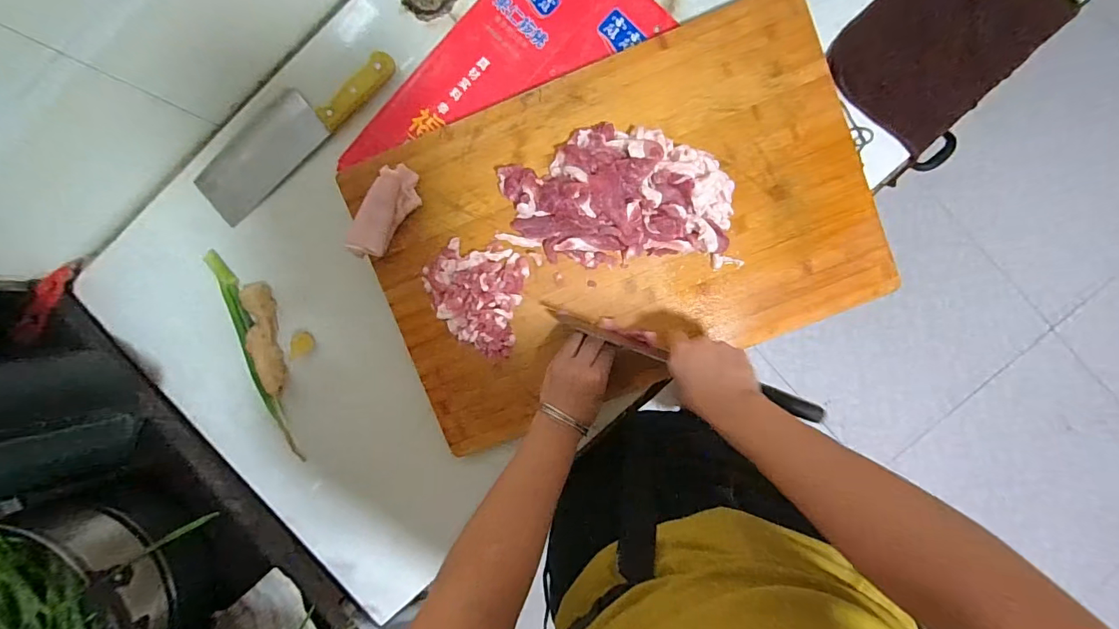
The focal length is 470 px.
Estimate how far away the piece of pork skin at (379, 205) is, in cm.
54.2
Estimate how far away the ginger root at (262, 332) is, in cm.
58.0
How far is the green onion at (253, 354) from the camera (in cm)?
58.8
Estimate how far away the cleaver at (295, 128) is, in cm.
57.3
